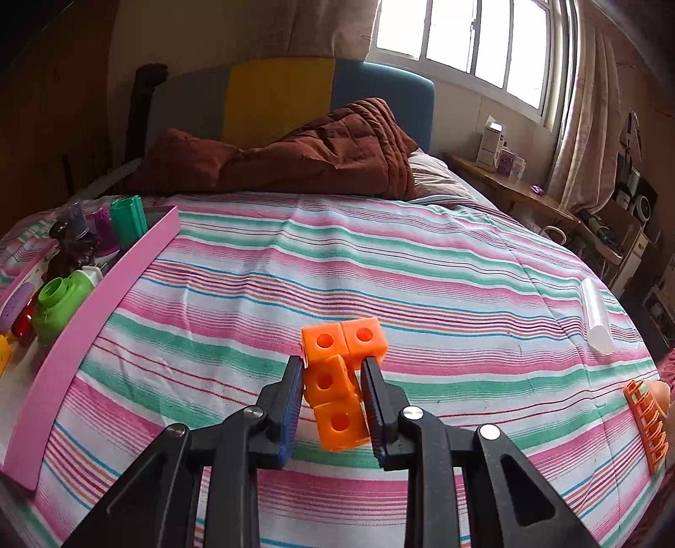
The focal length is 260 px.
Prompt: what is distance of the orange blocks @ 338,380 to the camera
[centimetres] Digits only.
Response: 10.7

